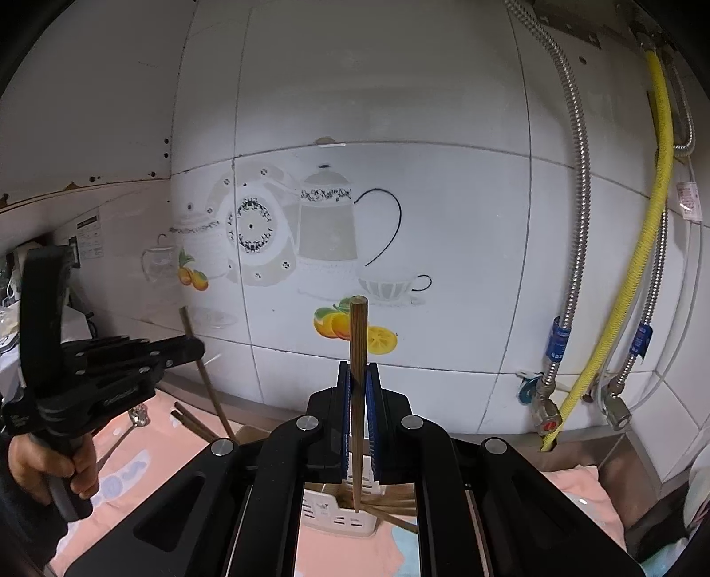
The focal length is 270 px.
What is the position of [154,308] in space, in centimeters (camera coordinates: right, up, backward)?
(-35.9, -1.2, -39.6)

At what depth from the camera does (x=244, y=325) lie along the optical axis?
0.353 m

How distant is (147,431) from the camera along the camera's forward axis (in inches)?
16.26

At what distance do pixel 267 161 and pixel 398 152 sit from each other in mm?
144

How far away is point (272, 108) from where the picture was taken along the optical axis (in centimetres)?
24.2

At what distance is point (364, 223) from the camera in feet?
0.886

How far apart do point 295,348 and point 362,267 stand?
141 mm

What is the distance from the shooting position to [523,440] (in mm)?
306

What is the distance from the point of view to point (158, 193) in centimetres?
31.2

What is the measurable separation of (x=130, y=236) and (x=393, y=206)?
1.467 feet

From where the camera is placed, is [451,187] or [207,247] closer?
[451,187]

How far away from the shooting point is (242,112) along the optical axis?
24.9 cm

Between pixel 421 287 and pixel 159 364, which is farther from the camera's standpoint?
pixel 421 287

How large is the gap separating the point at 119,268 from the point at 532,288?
0.675m

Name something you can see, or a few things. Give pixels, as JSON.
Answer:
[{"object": "yellow hose", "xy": [643, 248]}]

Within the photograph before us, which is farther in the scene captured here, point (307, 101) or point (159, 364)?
point (307, 101)

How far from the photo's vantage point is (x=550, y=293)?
0.806ft

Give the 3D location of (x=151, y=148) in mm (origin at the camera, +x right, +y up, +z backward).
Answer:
(-274, 208, -250)
